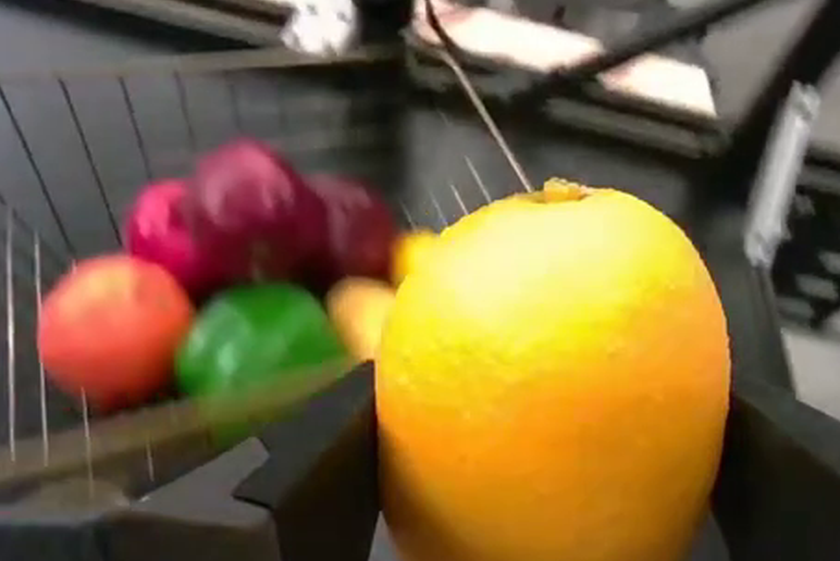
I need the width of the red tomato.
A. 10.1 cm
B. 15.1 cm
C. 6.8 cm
C. 6.8 cm
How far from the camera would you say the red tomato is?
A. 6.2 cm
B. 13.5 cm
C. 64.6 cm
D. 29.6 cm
D. 29.6 cm
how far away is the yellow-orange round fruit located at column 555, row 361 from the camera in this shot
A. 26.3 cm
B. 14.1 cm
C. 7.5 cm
C. 7.5 cm
